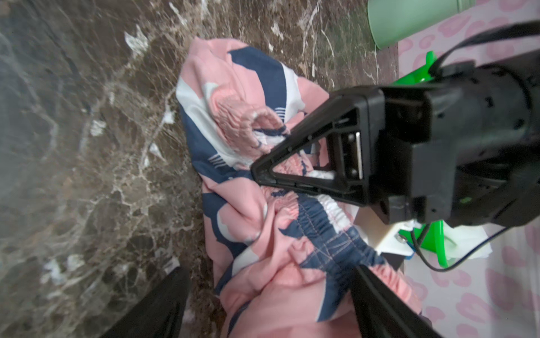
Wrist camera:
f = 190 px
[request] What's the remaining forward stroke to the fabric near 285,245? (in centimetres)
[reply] Roughly 1.5 cm
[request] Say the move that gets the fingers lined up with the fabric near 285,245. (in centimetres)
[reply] 0.9 cm to the right and 0.4 cm up
